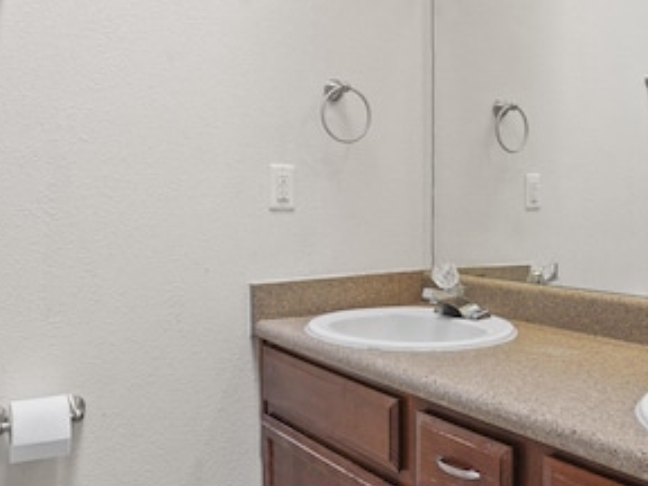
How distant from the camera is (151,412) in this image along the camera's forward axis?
62.9 inches

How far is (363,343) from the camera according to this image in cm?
137

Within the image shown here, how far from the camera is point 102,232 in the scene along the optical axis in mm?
1525

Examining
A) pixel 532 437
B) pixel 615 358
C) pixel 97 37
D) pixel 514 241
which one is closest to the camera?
pixel 532 437

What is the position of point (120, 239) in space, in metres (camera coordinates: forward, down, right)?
(1.54, -0.01, -0.47)

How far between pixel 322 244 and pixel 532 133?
0.63 metres

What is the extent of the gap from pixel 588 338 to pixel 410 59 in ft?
3.23

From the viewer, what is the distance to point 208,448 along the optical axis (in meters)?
1.68

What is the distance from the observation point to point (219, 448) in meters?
1.69

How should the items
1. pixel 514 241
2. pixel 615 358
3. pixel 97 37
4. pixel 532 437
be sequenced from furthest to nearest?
pixel 514 241
pixel 97 37
pixel 615 358
pixel 532 437

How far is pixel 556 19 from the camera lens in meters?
1.66

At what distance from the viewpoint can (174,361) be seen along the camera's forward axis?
63.9 inches

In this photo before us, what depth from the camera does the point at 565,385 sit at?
106 centimetres

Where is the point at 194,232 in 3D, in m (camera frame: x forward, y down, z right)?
(1.64, -0.02, -0.31)

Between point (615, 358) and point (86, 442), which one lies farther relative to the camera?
point (86, 442)

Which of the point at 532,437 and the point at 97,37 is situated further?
the point at 97,37

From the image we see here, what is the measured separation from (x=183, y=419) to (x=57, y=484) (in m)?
0.30

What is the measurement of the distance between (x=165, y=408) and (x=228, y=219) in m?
0.48

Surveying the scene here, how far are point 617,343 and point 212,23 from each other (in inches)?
47.4

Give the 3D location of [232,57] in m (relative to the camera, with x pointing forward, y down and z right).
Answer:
(1.67, -0.46, -0.23)

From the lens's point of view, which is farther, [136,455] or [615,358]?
[136,455]

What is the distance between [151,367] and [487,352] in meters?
0.79

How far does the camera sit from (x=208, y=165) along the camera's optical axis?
1.65 meters
